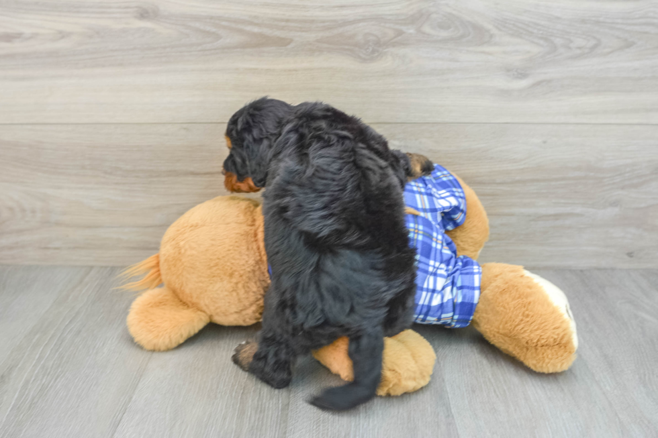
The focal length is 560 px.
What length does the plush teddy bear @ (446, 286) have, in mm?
approximately 505 mm
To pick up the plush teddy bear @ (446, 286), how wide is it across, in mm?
approximately 234 mm
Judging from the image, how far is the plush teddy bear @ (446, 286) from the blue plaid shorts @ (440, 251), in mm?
approximately 39 mm
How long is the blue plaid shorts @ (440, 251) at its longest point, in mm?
approximately 183 mm
